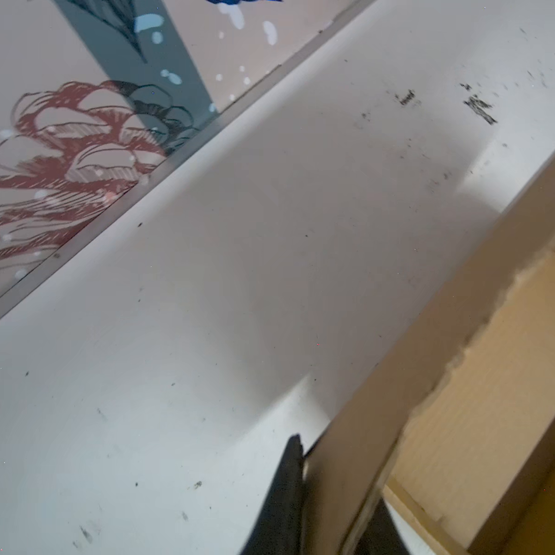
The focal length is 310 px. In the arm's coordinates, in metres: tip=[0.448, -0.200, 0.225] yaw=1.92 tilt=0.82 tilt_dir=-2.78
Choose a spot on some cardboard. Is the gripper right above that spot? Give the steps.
Cardboard: at (352, 457)
Where the gripper would land: (324, 412)
Offset right in the picture ≈ 0.009 m
Offset up in the picture ≈ 0.000 m
Picture right, in the arm's axes = (cos(yaw), sin(yaw)) = (cos(1.92), sin(1.92)) = (-0.342, 0.940)
Picture up, in the arm's axes = (-sin(yaw), cos(yaw)) = (-0.940, -0.342)
Move = offset right * picture right + offset up * picture up = 0.009 * (-0.342, 0.940) + 0.000 * (-0.940, -0.342) = (-0.003, 0.008) m
Goal = tip + move = (0.448, -0.200) + (-0.003, 0.008) = (0.445, -0.192) m
Distance to move = sqrt((-0.003)^2 + 0.008^2) = 0.009 m
Lined up (within 0.02 m)? 0.009 < 0.02, so yes
